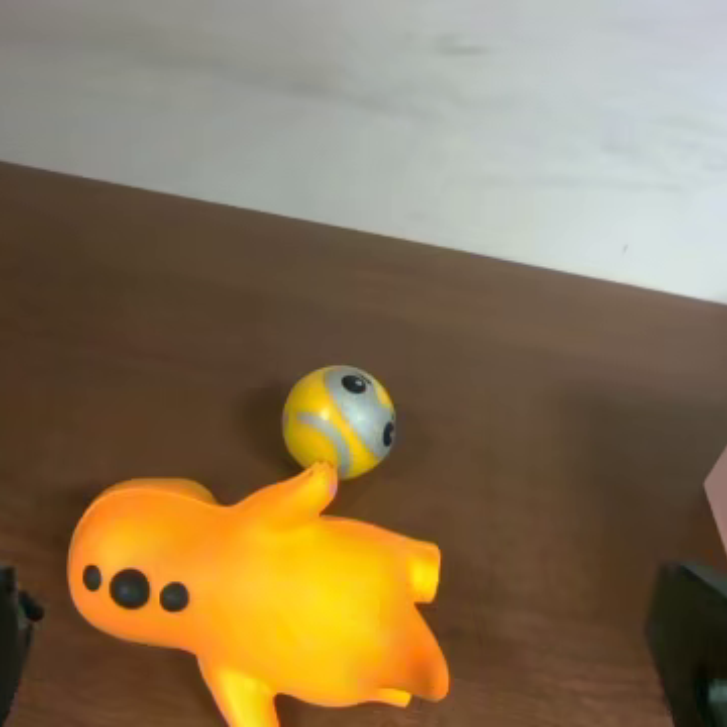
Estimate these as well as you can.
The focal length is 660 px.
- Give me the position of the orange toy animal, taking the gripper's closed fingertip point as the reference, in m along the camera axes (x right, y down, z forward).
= -0.028, 0.038, 0.119
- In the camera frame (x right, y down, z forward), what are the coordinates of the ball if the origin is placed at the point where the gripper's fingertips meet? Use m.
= -0.002, -0.012, 0.211
